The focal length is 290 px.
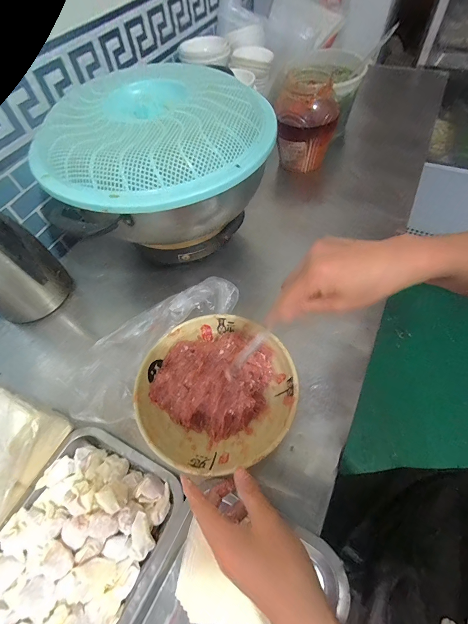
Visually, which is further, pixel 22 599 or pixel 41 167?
pixel 41 167

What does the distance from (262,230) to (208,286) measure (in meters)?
0.220

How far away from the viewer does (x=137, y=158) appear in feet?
1.161

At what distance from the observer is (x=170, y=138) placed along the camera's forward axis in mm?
358

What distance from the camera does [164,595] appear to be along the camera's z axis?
30.1 centimetres

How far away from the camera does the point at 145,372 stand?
37.6cm

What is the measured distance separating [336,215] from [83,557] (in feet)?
2.054

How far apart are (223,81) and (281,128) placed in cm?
20.4

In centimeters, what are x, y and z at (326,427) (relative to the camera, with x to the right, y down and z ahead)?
(11.9, 14.9, 37.9)

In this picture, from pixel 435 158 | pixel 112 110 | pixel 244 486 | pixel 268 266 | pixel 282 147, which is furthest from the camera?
pixel 435 158

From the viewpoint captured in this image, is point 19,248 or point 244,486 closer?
point 244,486

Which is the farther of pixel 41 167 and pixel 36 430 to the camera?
pixel 41 167

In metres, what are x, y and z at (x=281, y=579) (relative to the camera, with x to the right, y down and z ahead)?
(0.035, 0.200, 0.220)

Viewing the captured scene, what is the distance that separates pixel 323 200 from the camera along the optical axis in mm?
618

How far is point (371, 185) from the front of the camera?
0.620m

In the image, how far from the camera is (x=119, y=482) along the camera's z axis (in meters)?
0.341

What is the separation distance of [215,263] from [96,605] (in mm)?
463

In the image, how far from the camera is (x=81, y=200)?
35.7 centimetres

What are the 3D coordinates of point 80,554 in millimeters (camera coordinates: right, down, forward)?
(-160, 253, 306)

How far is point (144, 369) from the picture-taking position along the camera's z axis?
1.236 feet

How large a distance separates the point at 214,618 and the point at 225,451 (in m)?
0.149

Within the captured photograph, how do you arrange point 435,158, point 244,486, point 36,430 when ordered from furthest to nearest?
point 435,158 > point 36,430 > point 244,486

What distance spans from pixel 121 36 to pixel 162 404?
686mm
